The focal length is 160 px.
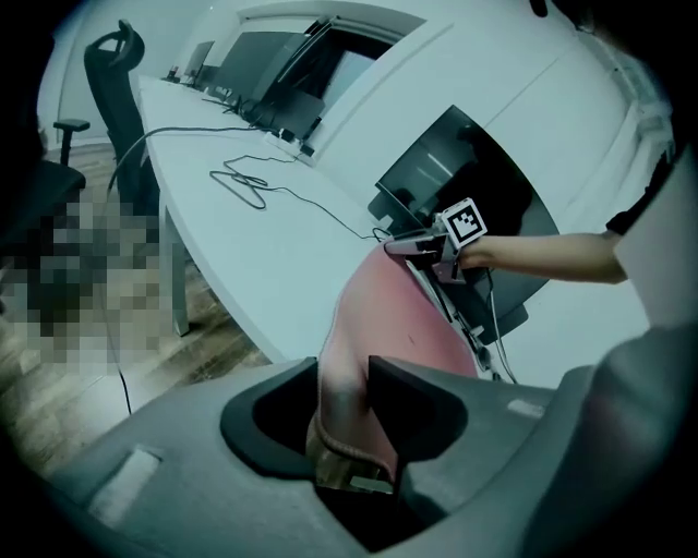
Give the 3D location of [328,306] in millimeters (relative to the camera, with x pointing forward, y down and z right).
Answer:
(166, 31, -18)

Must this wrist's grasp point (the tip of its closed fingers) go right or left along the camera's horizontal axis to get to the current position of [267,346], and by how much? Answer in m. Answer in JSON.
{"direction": "left", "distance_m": 0.065}

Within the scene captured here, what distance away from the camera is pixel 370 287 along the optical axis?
0.208 meters

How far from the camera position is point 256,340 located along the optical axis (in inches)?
4.28

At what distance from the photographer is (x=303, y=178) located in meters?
0.419

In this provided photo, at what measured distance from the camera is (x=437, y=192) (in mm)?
410

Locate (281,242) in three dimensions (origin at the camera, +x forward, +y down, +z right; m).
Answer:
(0.183, -0.040, -0.075)

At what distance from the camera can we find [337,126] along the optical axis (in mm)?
598

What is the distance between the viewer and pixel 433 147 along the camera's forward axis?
36.9 centimetres

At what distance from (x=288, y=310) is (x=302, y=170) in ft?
1.690

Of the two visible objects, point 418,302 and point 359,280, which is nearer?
point 359,280

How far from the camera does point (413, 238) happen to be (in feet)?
1.038

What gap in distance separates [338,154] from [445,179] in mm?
507

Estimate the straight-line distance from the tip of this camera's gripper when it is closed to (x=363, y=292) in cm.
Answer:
8.8

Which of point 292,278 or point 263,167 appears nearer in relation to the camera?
point 292,278

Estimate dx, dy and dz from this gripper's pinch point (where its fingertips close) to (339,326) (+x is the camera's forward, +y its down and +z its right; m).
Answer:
(0.036, -0.008, -0.014)

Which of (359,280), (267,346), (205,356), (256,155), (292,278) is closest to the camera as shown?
(267,346)

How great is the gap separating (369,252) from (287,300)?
0.246 m

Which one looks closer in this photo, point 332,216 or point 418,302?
point 418,302

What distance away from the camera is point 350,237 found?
341mm

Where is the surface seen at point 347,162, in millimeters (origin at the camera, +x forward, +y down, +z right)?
(662, -519, 5)

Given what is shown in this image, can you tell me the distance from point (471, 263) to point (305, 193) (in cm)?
38.4

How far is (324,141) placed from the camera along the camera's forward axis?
637 millimetres

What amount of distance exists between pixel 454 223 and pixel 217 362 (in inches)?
38.35

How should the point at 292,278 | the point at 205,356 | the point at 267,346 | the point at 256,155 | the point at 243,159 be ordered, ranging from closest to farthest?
1. the point at 267,346
2. the point at 292,278
3. the point at 243,159
4. the point at 256,155
5. the point at 205,356

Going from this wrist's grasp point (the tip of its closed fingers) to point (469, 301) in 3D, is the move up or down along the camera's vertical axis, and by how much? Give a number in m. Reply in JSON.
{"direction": "down", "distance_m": 0.046}

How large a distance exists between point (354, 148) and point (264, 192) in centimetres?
61.8
